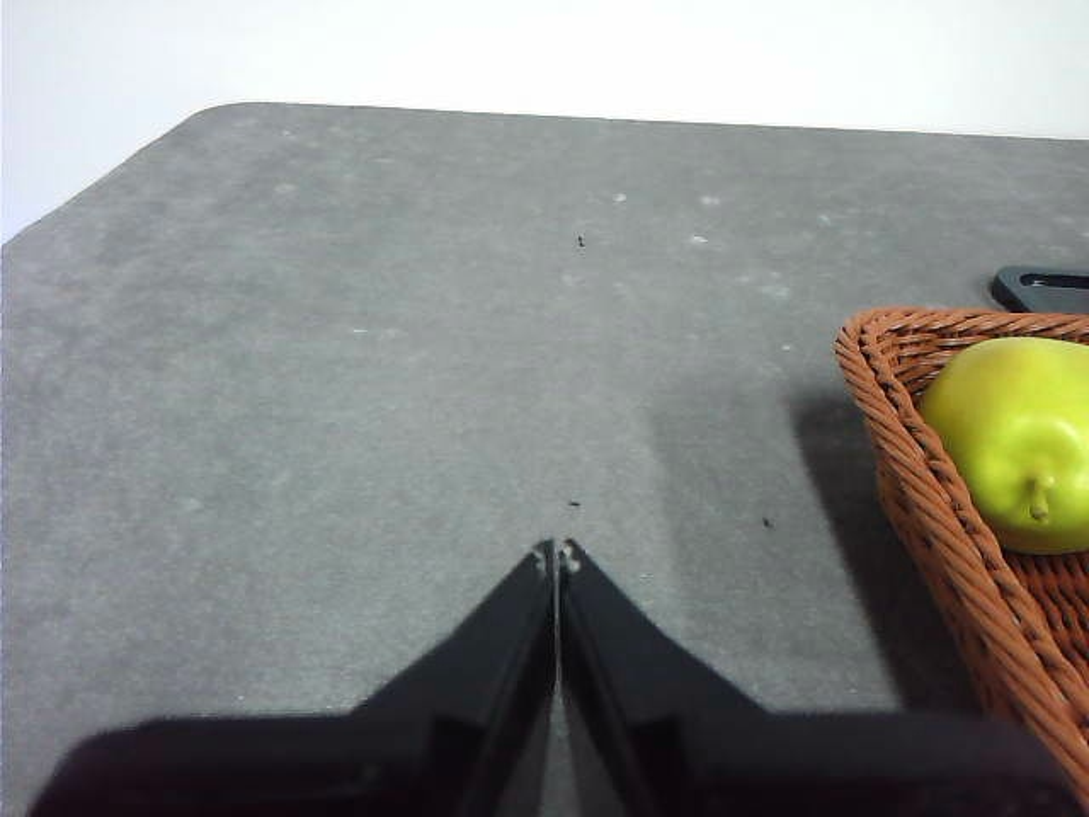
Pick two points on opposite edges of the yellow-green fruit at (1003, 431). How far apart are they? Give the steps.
Physical size ≈ 6.7 cm
Edges: (1003, 339), (1003, 545)
Size in the image = 545 − 339 = 206 px
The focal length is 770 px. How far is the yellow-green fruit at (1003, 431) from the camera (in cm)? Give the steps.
Distance = focal length × physical size / size in the image = 770 × 6.7 / 206 = 25.0 cm
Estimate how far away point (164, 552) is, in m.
0.270
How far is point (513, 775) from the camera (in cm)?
8.8
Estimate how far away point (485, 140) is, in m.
0.656
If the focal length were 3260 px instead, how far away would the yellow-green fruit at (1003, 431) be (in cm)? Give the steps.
Distance = focal length × physical size / size in the image = 3260 × 6.7 / 206 = 106.0 cm
